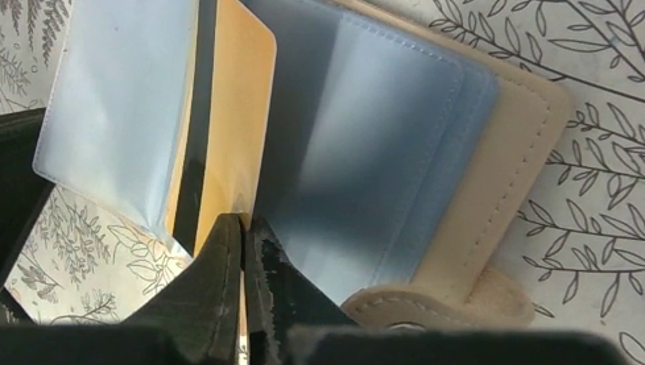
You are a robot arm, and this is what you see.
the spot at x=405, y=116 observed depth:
13 cm.
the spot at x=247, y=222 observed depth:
14 cm.
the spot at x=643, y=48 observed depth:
11 cm.
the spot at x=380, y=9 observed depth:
13 cm.
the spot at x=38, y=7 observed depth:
22 cm.
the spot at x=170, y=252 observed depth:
19 cm.
